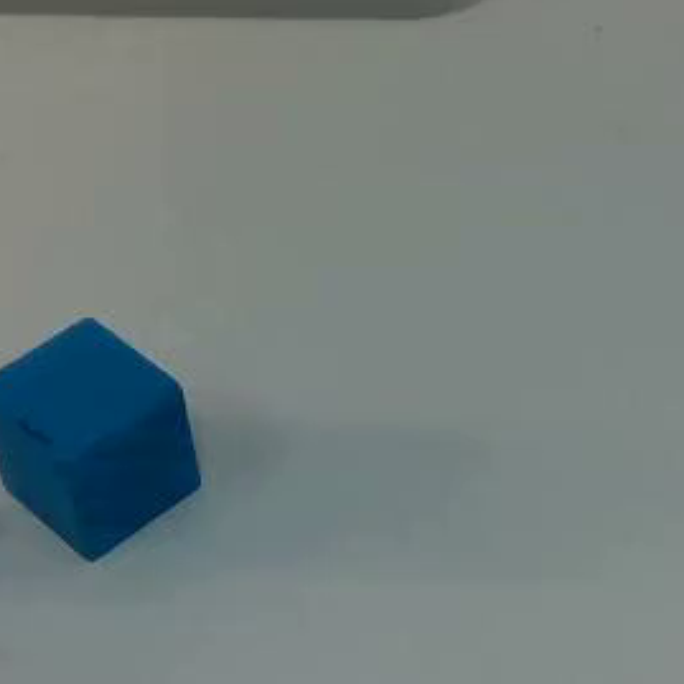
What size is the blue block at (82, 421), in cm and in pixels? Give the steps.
Real size: about 6.7 cm
Edges: (33, 351), (151, 519)
Size in the image = sqrt((151 - 33)^2 + (519 - 351)^2) = 205 px
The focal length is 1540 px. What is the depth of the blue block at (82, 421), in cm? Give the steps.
Distance from the camera = focal length * real size / size in the image = 1540 * 6.7 / 205 = 50.3 cm
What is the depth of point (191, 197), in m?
0.64
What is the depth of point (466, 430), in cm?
54.5
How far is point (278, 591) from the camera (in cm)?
50.1
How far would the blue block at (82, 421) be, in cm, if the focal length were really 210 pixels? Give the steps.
Distance from the camera = focal length * real size / size in the image = 210 * 6.7 / 205 = 6.9 cm
